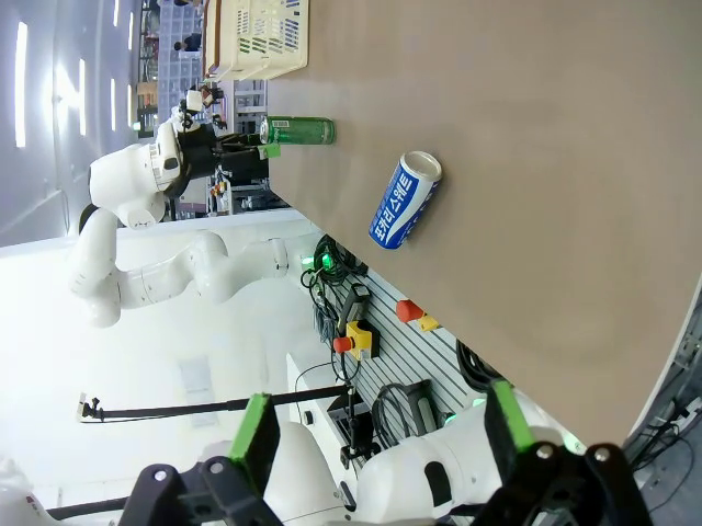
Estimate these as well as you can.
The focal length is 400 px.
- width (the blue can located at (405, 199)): 5.2 centimeters
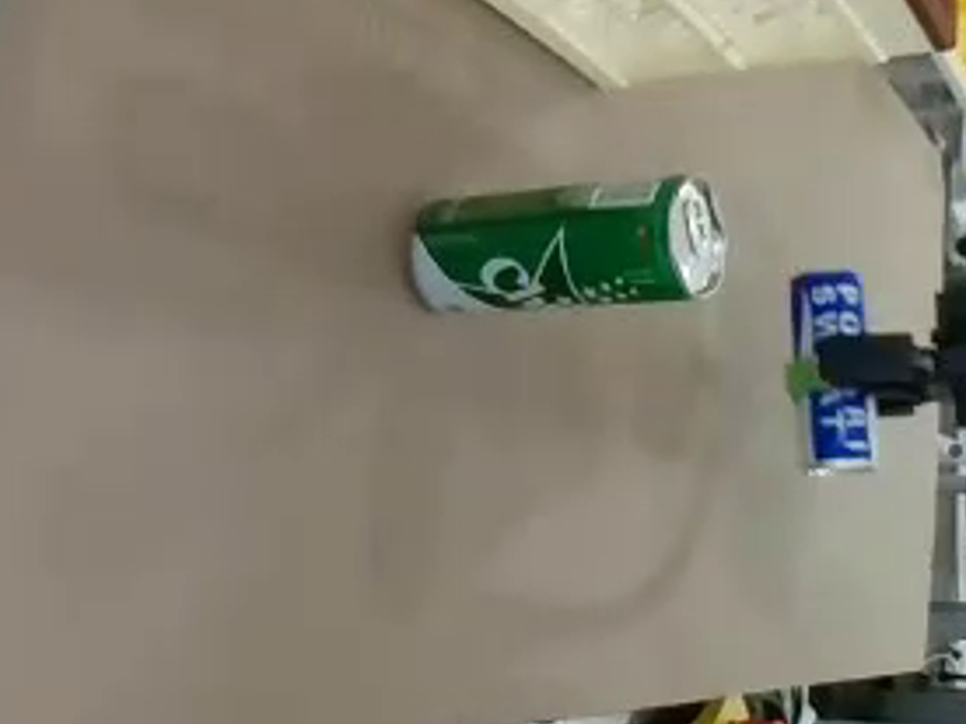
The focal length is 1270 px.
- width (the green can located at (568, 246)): 5.0 centimeters
